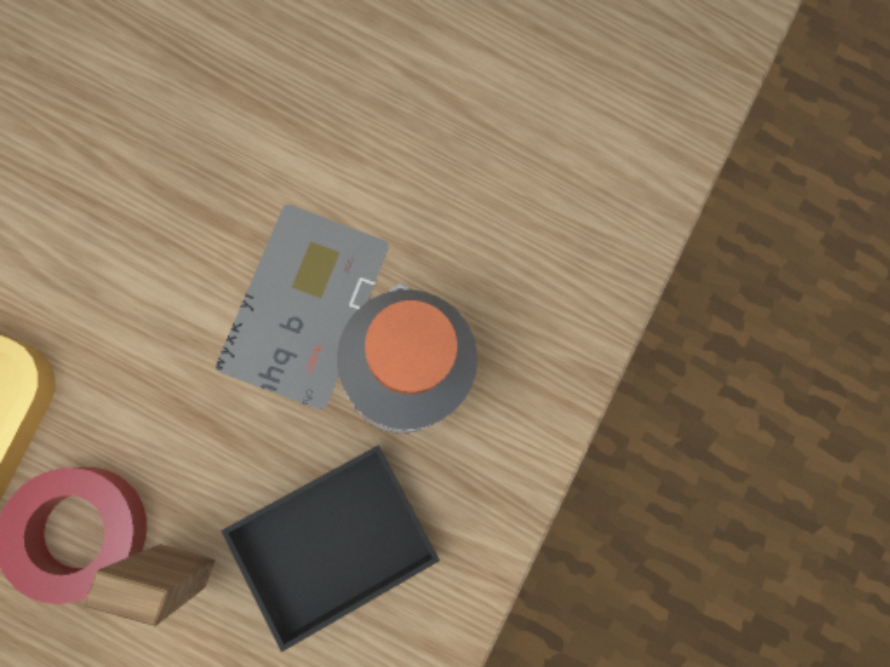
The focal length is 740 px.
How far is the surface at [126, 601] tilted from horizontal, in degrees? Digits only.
0

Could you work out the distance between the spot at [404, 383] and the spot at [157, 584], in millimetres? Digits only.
114

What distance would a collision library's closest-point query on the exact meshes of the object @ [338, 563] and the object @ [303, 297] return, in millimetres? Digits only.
27

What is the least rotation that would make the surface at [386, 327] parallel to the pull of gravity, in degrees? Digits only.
90

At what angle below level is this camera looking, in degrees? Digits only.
80

